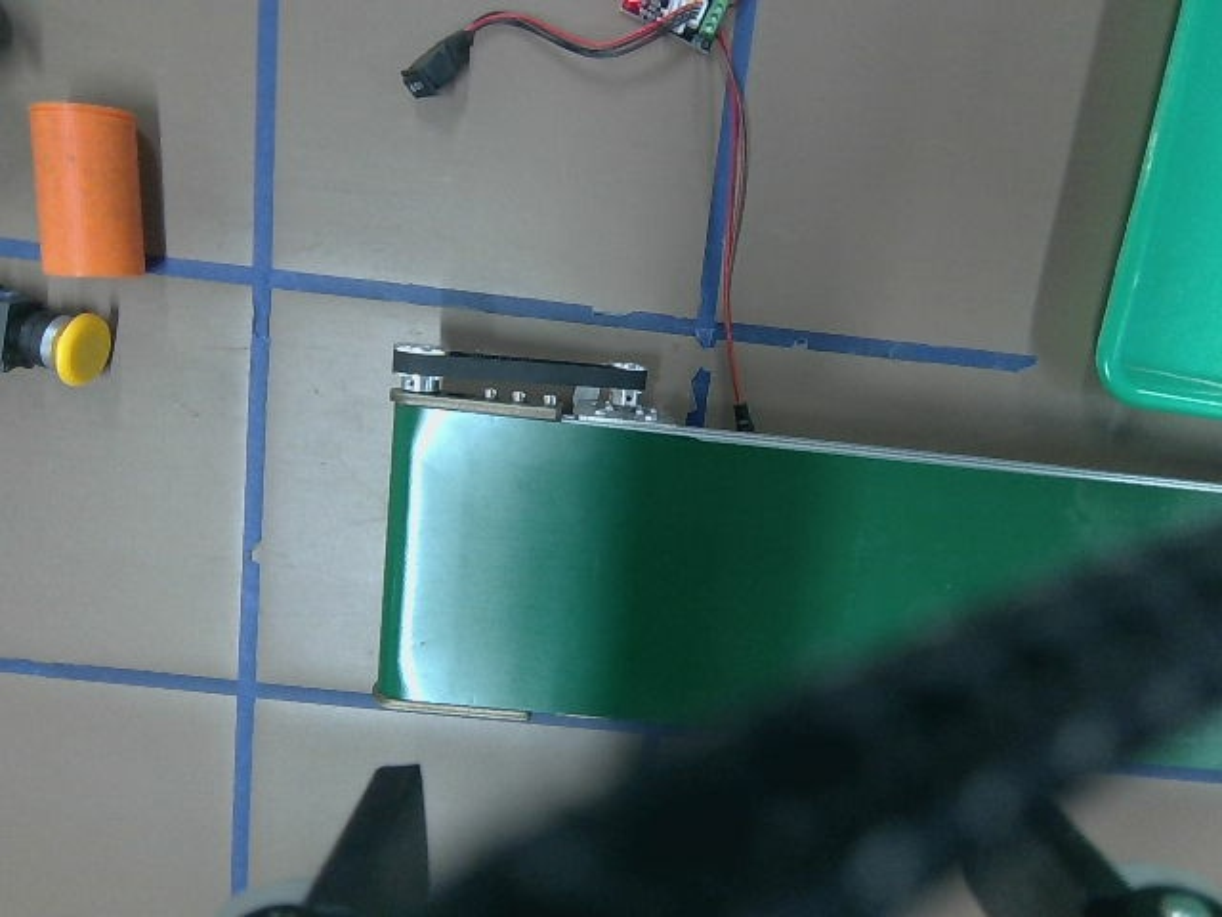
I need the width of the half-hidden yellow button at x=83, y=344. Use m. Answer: 0.036 meters
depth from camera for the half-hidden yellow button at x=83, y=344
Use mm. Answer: 458 millimeters
